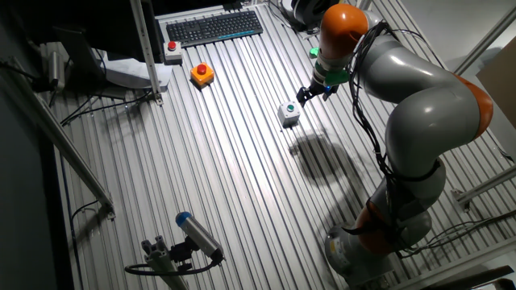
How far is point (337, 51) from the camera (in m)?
1.010
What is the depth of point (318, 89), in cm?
121.3
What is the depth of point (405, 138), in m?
0.715
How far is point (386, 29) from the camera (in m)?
0.963
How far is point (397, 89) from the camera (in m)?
0.828
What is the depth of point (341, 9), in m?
0.951
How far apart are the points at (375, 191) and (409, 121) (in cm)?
29.3
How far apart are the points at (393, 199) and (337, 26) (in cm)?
46.1
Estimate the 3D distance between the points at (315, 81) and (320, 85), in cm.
2.1
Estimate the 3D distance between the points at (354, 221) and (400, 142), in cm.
34.5
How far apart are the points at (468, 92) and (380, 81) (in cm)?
18.2
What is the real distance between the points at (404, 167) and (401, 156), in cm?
3.6
